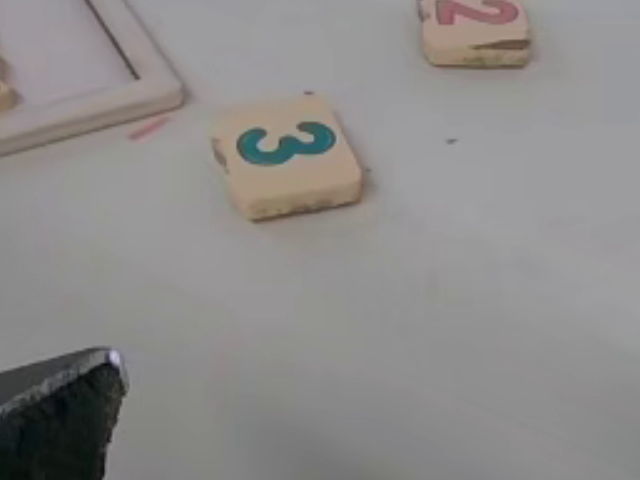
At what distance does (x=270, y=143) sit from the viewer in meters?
0.22

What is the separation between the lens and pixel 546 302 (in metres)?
0.19

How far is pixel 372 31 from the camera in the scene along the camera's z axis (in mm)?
272

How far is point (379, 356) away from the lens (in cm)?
17.8

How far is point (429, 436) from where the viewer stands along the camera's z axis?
0.16 metres

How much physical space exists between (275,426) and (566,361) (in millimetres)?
54

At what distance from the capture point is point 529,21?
0.915ft

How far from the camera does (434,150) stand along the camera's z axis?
0.23 meters

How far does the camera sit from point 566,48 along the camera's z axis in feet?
0.88

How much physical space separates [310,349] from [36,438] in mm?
102

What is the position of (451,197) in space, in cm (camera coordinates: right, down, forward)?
(2.9, -0.9, 21.6)

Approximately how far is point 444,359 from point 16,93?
0.13 meters

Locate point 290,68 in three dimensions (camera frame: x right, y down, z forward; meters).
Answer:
(-0.007, -0.043, 0.257)

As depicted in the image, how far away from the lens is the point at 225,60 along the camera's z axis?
259mm

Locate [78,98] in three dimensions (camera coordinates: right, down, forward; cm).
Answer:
(-5.7, -3.3, 24.1)
